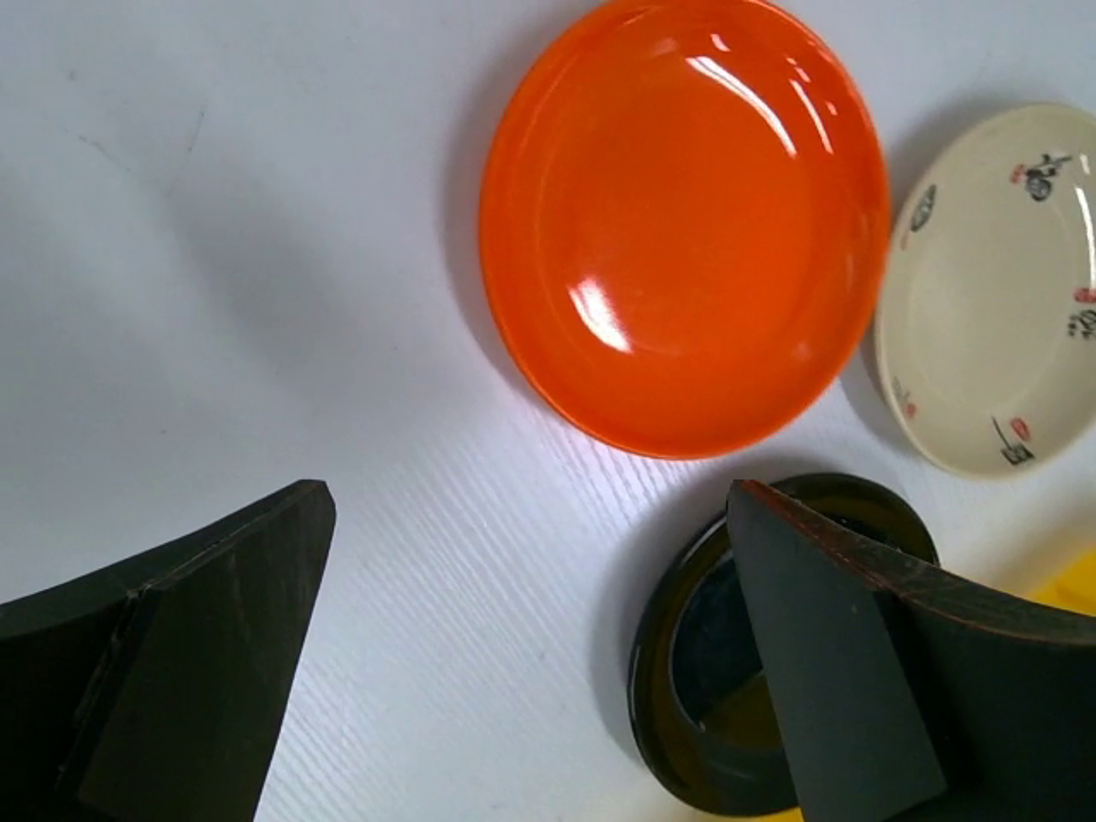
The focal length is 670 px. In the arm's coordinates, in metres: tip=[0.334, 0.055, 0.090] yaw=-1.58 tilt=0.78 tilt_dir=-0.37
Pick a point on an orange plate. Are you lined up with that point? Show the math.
Orange plate: at (685, 225)
Going straight down, the gripper lands at: (457, 430)
Offset right in the image: about 0.079 m
Offset up in the image: about 0.068 m
Image right, in the arm's axes = (cos(yaw), sin(yaw)) = (cos(-1.58), sin(-1.58)) = (-0.009, -1.000)
Image up, in the arm's axes = (-sin(yaw), cos(yaw)) = (1.000, -0.009)
Move = offset right * image right + offset up * image up = 0.079 * (-0.009, -1.000) + 0.068 * (1.000, -0.009) = (0.067, -0.080) m
Target = tip + move = (0.334, 0.055) + (0.067, -0.080) = (0.401, -0.025) m
Length of the move = sqrt(0.067^2 + (-0.080)^2) = 0.104 m
Lined up (within 0.02 m)? 0.104 >= 0.02, so no
